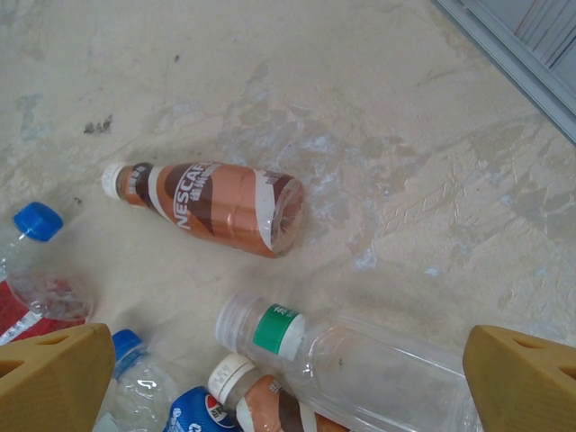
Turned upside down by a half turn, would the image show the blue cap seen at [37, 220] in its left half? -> no
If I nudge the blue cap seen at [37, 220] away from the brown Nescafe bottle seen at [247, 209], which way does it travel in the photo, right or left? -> left
